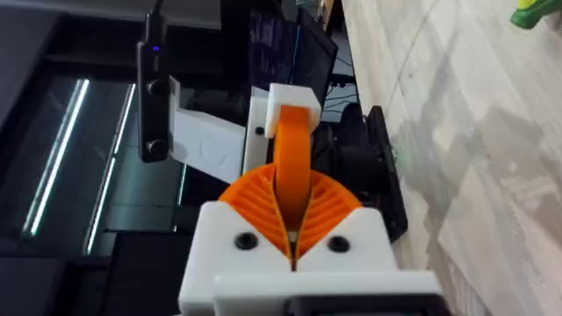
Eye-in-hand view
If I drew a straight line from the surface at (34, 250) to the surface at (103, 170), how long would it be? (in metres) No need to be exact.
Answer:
~0.78 metres
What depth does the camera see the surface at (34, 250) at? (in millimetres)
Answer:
~2498 millimetres
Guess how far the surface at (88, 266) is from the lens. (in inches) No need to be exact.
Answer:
~82 inches
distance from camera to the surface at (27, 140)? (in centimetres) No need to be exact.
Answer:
~264 centimetres
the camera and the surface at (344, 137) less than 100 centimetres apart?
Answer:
no
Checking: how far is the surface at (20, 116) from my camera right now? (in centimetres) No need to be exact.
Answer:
~266 centimetres
